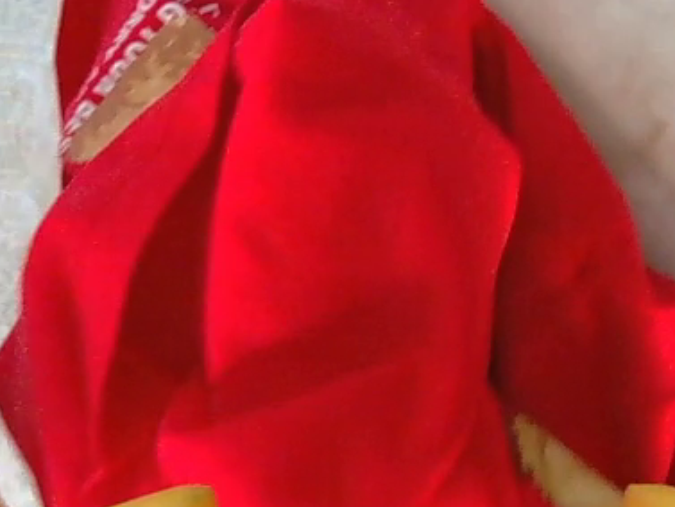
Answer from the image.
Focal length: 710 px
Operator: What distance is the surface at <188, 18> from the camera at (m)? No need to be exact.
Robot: 0.24 meters
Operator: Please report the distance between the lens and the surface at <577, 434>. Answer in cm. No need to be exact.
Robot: 13 centimeters
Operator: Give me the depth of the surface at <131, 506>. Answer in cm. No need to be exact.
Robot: 9 centimeters
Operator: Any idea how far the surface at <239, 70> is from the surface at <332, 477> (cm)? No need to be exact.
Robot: 7 centimeters
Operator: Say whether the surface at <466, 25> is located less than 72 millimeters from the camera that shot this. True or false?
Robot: False
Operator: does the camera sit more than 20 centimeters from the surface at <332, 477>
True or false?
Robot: False
